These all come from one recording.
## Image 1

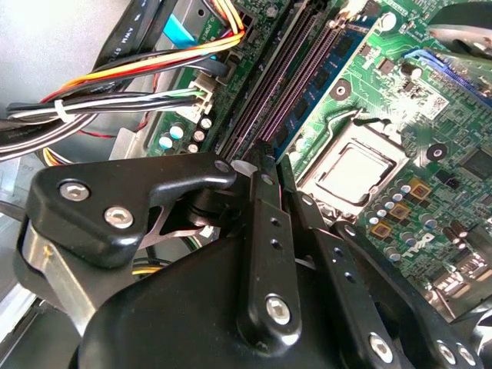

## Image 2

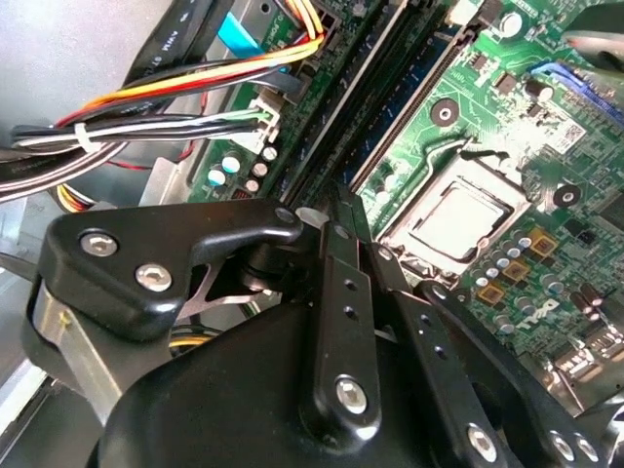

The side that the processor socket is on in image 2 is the right.
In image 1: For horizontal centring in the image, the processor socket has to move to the left.
